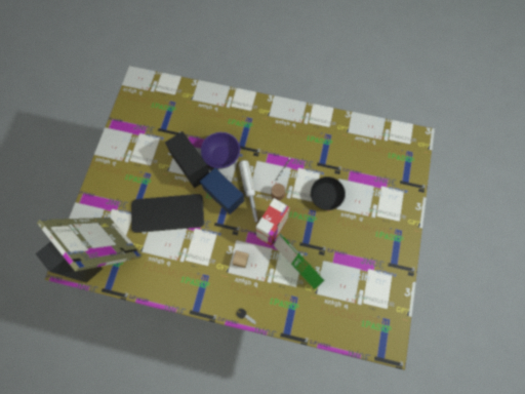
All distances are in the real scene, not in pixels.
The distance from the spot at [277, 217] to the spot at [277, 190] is 0.096 m.
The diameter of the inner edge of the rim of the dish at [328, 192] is 0.068 m.
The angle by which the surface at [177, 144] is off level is 0°.
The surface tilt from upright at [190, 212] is 90°.
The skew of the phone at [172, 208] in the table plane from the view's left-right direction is 5°.
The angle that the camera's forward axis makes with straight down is 18°.
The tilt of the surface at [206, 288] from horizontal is 0°.
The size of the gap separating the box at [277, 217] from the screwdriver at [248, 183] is 0.013 m.
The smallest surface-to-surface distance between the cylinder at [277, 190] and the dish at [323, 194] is 0.051 m.
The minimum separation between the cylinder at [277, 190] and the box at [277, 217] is 0.025 m.
